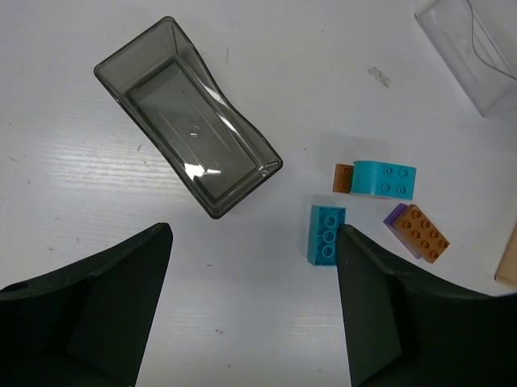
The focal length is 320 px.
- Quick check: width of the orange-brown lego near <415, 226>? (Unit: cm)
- Probably around 3.2 cm.
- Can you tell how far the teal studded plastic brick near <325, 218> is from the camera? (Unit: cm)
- 33.3 cm.
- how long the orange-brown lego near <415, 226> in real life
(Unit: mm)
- Roughly 64 mm.
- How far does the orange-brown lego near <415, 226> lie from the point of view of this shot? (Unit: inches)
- Approximately 13.5 in.
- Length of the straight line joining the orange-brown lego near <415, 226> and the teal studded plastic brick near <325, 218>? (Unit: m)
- Roughly 0.101 m.
